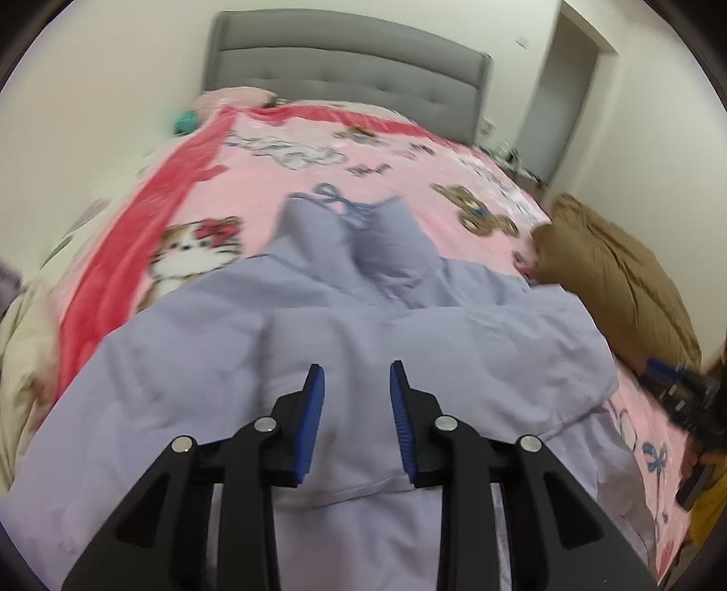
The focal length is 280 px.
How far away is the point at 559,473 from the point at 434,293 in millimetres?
248

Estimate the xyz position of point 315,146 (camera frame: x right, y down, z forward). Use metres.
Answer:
(-0.129, -0.452, 0.685)

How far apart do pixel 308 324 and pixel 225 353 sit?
0.064m

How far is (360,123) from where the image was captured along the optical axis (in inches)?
36.60

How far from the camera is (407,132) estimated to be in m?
0.978

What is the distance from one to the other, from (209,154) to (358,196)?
0.421m

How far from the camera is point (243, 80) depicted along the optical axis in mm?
961

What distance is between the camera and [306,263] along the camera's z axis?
0.841 feet

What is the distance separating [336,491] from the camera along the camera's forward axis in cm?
13.6

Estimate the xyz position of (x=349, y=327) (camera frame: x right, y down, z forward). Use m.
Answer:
(-0.008, 0.013, 0.193)

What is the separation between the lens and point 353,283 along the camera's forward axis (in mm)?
273

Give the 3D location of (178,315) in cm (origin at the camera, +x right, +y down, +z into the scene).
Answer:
(-14.2, 0.6, 18.4)

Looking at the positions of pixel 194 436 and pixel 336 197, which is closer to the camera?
pixel 194 436

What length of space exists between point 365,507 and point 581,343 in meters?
0.303

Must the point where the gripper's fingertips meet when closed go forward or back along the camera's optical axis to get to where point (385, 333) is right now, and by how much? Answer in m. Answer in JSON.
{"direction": "forward", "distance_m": 0.065}

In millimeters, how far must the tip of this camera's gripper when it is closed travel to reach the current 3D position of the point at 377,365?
50

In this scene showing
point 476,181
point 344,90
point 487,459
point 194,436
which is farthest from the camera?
point 344,90

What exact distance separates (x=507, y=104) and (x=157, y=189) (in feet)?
6.778

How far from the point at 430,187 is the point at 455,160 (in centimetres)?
37.1

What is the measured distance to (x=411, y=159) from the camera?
2.442ft

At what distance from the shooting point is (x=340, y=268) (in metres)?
0.269

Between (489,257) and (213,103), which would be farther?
(213,103)

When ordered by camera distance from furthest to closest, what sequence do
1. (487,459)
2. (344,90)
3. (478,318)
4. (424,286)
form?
(344,90) > (424,286) > (478,318) > (487,459)

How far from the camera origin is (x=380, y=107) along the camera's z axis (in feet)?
3.598

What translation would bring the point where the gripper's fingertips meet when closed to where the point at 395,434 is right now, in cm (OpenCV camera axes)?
(2.2, 4.4, 3.1)

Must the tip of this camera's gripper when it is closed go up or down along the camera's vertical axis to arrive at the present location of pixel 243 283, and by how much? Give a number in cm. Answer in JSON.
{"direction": "up", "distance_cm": 5.6}

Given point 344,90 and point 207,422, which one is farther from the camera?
point 344,90
